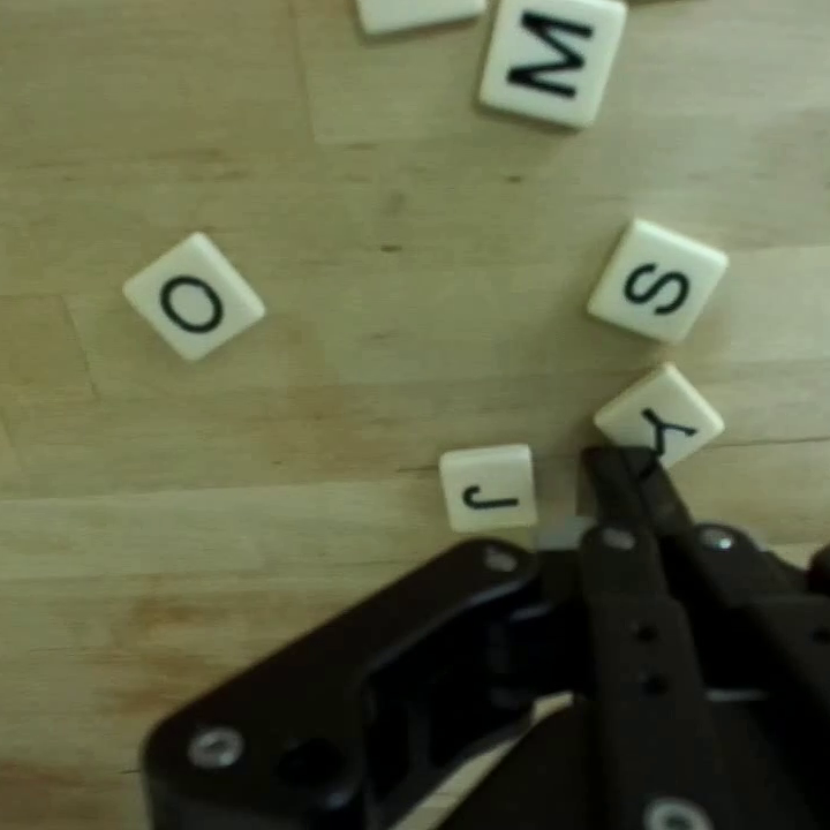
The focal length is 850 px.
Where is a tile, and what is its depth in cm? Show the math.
Pixel: (553, 42)
Opposite edges: (491, 39), (611, 68)
Span in pixels = √((611 - 491)² + (68 - 39)²) = 123 px
Actual span ≈ 1.9 cm
Distance from the camera = focal length × actual span / span in pixels = 850 × 1.9 / 123 = 13.1 cm
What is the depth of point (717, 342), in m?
0.161
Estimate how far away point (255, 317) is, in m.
0.155
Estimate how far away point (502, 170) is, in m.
0.144
